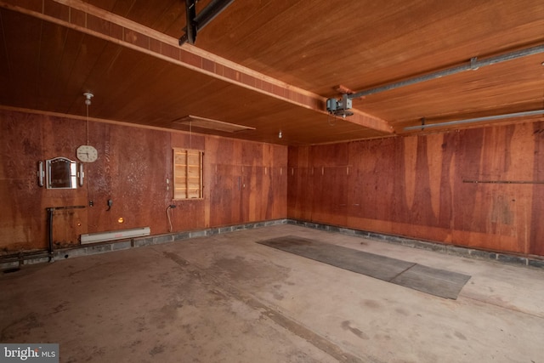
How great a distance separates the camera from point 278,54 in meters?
2.49

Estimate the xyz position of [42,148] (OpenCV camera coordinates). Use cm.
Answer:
(-414, -60, 441)

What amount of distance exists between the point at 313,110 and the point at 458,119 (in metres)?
3.29

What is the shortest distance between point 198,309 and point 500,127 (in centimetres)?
624

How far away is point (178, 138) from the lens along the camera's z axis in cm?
607

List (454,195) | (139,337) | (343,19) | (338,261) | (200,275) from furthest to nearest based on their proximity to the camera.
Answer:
(454,195)
(338,261)
(200,275)
(139,337)
(343,19)

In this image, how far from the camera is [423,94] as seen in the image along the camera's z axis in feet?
11.4

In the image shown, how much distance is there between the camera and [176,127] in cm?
572

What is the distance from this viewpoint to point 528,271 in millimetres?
4234

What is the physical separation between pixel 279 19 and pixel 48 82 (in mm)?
2951

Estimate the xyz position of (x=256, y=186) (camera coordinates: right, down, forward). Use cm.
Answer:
(-50, 16, 780)

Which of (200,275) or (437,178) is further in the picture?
(437,178)

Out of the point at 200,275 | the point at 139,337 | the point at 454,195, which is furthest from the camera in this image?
the point at 454,195

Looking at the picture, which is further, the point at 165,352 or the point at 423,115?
the point at 423,115

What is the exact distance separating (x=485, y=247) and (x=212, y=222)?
6240 millimetres

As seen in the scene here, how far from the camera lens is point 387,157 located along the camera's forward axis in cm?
634

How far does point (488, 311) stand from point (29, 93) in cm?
650

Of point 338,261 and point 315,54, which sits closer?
point 315,54

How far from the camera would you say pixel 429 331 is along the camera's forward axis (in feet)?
8.05

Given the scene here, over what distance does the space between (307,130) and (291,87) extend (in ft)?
7.64

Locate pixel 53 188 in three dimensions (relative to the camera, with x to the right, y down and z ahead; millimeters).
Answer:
(-4021, 125, 4500)

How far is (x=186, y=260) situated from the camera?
14.6 feet

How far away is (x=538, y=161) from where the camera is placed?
449cm
